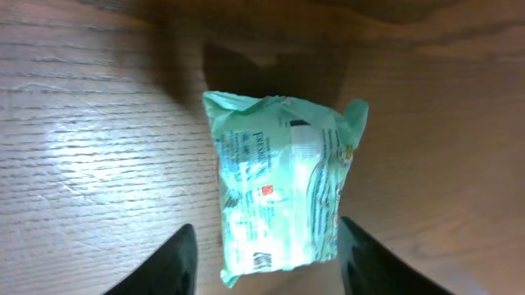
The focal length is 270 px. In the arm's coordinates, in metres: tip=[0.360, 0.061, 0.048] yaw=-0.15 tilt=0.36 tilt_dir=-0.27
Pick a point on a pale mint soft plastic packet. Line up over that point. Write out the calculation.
Pale mint soft plastic packet: at (287, 140)
Going straight down, the gripper lands at: (248, 219)
Offset right in the image ≈ 0.013 m
Offset up in the image ≈ 0.033 m
Image right, in the arm's axes = (cos(yaw), sin(yaw)) = (cos(-0.15), sin(-0.15)) = (0.989, -0.149)
Image up, in the arm's axes = (-sin(yaw), cos(yaw)) = (0.149, 0.989)
Move = offset right · image right + offset up · image up = 0.013 · (0.989, -0.149) + 0.033 · (0.149, 0.989) = (0.018, 0.031) m
Target = tip + move = (0.360, 0.061) + (0.018, 0.031) = (0.378, 0.092) m
Length of the move = √(0.018² + 0.031²) = 0.036 m
Lined up already (within 0.02 m)? 0.036 ≥ 0.02, so no
